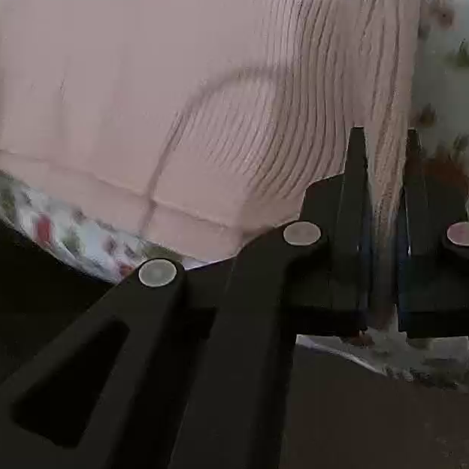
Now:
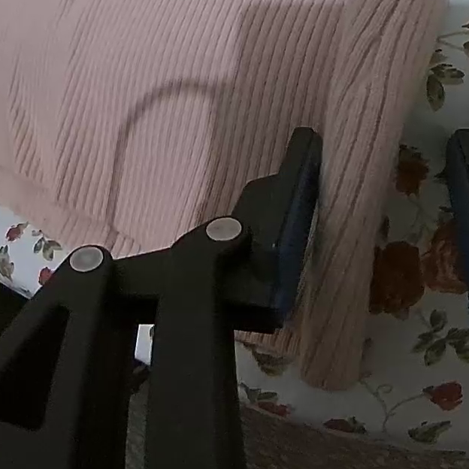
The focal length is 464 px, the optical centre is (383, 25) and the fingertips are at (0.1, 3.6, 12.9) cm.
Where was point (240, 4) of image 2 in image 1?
[259, 6]
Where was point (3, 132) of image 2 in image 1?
[55, 137]
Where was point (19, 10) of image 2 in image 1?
[66, 29]
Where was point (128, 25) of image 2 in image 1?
[166, 38]
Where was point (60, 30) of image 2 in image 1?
[108, 42]
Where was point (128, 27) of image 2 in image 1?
[166, 39]
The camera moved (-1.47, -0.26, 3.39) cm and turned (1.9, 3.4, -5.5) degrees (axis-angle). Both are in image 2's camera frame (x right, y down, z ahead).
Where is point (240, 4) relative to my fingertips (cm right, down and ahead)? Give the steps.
Same point in image 1: (259, 6)
Lens distortion: small
With the camera's turn undone = (259, 6) rotated by (-1.9, -3.4, 5.5) degrees = (231, 8)
Parallax in x = 231 - 240 = -9 px, too small to triangulate
Depth by eye ≈ 13.9 cm
Right of the camera = (x - centre x) · depth / focal length = (240 - 383) · 13.9 / 464 = -4.3 cm
Down from the camera = (y - centre y) · depth / focal length = (4 - 25) · 13.9 / 464 = -0.6 cm
Offset = (right, down, depth) - fingertips = (-4.3, -0.6, 13.9) - (0.1, 3.6, 12.9) = (-4.4, -4.2, 1.0) cm
Would the fingertips close on that exact spot? no
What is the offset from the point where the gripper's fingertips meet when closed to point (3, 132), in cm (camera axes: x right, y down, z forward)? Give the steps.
Same point in image 1: (55, 137)
Lens distortion: too large to triangulate
Depth by eye ≈ 14.6 cm
Right of the camera ≈ -16.4 cm
Down from the camera ≈ 4.6 cm
Offset = (right, down, depth) - fingertips = (-16.4, 4.6, 14.6) - (0.1, 3.6, 12.9) = (-16.5, 1.0, 1.7) cm
Would the fingertips close on that exact spot? no
